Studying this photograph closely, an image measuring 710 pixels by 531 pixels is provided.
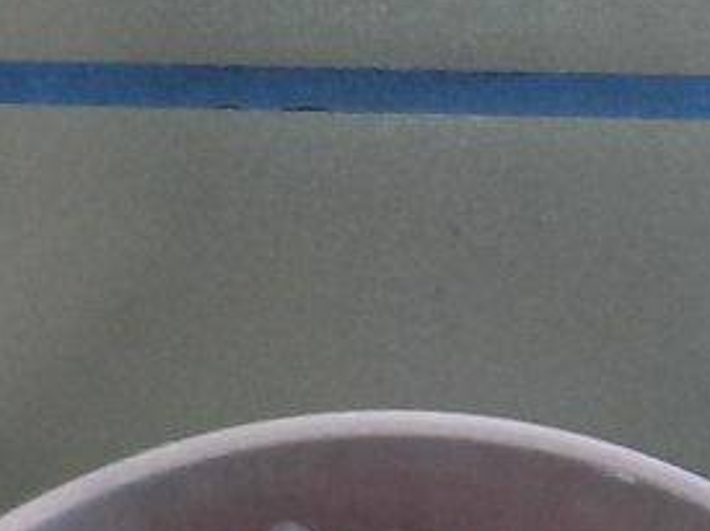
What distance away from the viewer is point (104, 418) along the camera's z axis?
0.857 feet

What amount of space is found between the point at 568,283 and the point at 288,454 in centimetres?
11.4

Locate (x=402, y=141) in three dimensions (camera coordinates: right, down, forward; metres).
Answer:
(0.011, -0.027, 0.270)

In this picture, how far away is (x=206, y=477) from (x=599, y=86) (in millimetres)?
146

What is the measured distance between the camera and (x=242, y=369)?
261mm

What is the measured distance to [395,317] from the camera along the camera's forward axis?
0.262 meters

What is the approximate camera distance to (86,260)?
10.59 inches

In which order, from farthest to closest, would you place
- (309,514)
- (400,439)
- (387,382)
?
(387,382)
(309,514)
(400,439)

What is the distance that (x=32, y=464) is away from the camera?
0.854 ft

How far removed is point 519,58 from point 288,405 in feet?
0.305

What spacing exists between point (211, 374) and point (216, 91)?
63 mm

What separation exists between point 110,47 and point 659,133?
4.88 inches

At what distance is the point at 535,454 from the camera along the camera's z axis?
0.159 meters

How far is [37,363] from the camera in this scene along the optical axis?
10.42 inches

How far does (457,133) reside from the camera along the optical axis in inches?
10.62

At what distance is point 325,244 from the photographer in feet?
0.873

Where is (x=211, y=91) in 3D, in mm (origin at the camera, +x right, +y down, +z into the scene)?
(-32, -38, 275)

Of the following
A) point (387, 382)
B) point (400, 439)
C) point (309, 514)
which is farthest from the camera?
point (387, 382)

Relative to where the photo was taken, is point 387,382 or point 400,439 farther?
point 387,382

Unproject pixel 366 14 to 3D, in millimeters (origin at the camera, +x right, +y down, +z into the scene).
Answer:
(3, -56, 277)

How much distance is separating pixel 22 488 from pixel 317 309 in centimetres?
7.4
